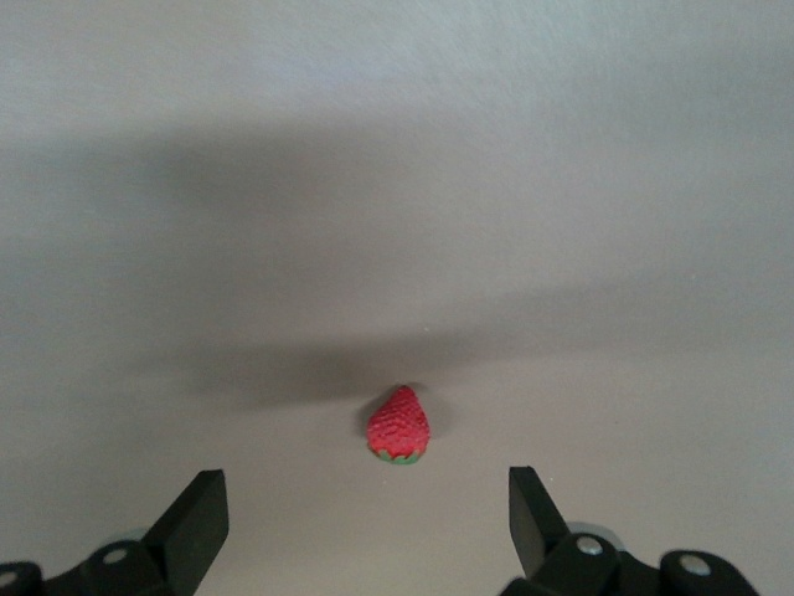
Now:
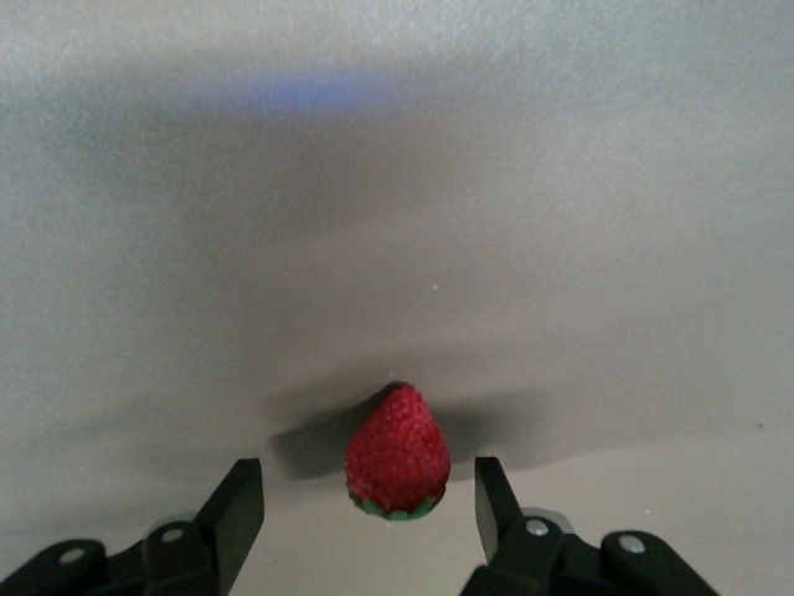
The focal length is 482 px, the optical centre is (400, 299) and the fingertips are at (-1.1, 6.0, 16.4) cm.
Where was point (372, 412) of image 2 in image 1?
[385, 403]
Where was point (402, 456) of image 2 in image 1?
[403, 429]
